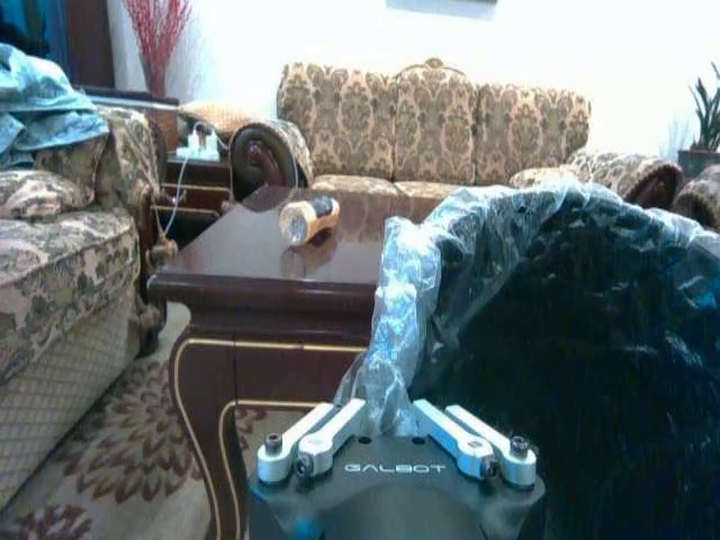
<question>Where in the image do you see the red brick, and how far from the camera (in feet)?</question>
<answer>There isn't a red brick in this view.</answer>
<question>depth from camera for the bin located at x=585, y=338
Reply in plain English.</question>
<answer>Approximately 0.8 feet.</answer>
